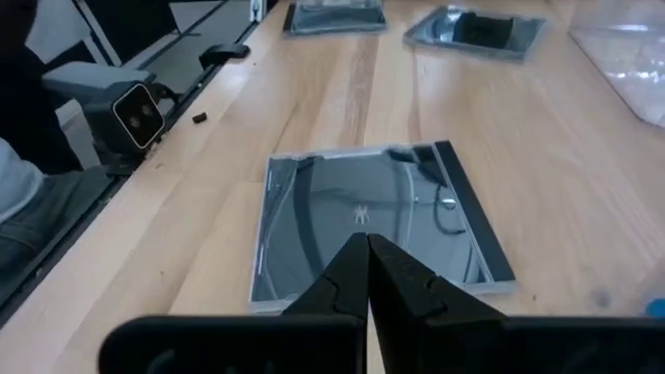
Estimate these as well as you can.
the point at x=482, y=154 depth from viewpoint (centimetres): 25.7
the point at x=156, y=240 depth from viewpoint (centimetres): 22.0
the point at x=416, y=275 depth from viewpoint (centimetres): 7.5
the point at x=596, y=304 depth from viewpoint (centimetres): 16.7
